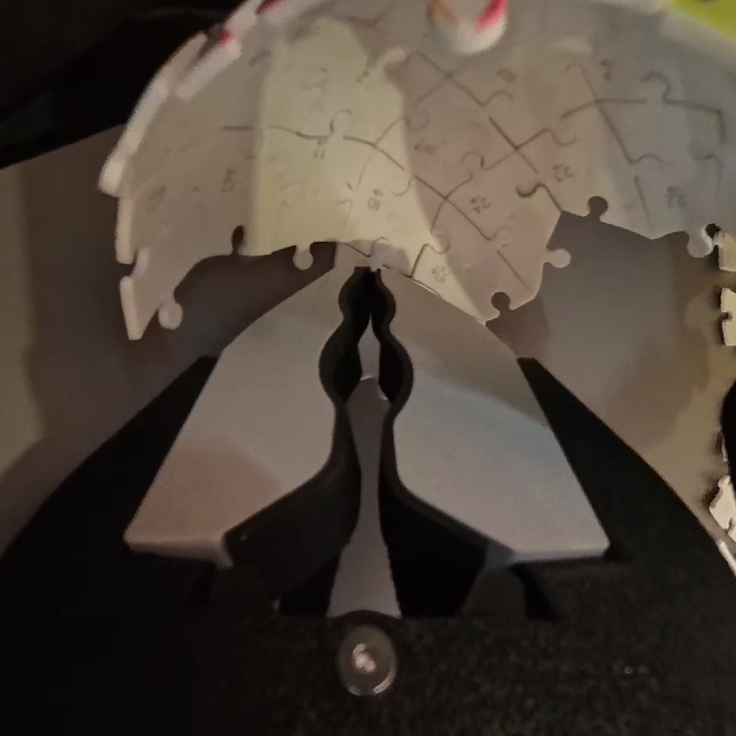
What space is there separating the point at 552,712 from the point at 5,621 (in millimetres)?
58

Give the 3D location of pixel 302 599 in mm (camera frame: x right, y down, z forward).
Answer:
(-19, 63, 150)

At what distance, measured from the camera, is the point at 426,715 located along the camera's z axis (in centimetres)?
4.9

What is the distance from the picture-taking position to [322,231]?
128 mm

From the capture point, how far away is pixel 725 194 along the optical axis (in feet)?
0.323

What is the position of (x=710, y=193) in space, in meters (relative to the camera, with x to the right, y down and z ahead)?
(0.073, -0.038, 0.102)

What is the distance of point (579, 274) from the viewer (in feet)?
0.593

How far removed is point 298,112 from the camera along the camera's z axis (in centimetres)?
9.5

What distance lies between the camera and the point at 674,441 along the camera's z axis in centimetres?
20.9

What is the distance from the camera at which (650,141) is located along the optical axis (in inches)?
4.00

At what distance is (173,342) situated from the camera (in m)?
0.127

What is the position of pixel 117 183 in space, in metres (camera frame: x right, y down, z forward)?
(-0.036, -0.027, 0.069)

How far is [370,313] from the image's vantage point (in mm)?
124
